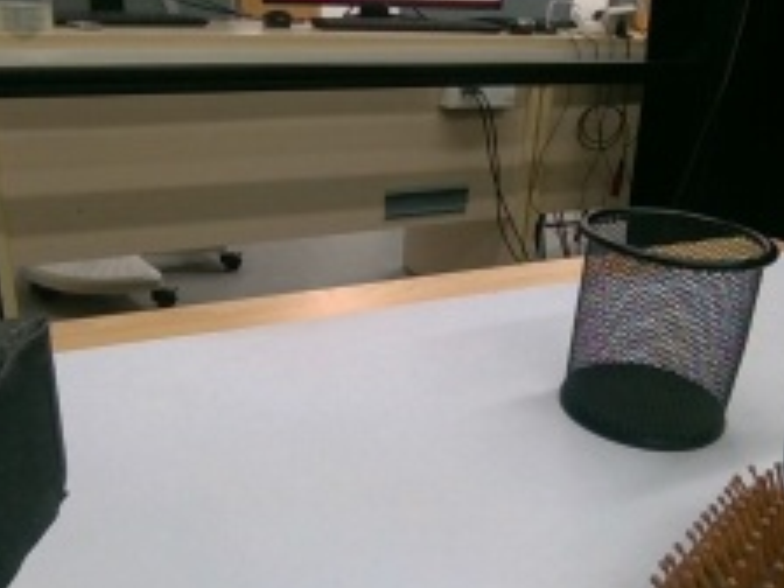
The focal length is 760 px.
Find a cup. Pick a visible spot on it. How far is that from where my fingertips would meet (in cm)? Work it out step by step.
Where the fingertips would meet: pixel (409, 345), depth ~ 11.4 cm
Cup: pixel (673, 264), depth ~ 33.4 cm
Ahead = object depth - fingertip depth = 33.4 - 11.4 = 22.0 cm
Right of the fingertips ~ 13.5 cm
Down from the fingertips ~ -2.1 cm
Total distance = sqrt(ahead**2 + right**2 + down**2) = sqrt(22.0**2 + 13.5**2 + (-2.1)**2) = 25.9 cm
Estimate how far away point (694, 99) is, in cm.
150.4
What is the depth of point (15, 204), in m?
1.40
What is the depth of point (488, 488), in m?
0.33
